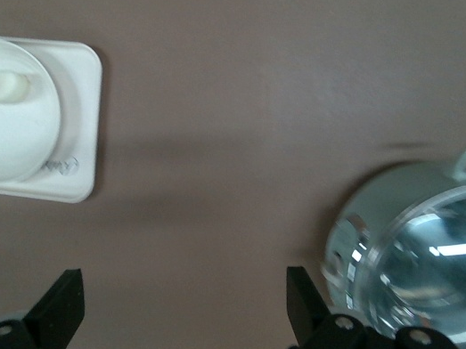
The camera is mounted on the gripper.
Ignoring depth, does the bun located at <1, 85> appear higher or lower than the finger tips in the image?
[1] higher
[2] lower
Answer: [1]
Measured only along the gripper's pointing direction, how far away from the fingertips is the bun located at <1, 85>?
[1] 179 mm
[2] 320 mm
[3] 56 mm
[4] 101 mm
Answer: [2]
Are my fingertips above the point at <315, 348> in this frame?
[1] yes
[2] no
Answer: [1]
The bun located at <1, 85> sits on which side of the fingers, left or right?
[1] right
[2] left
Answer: [2]
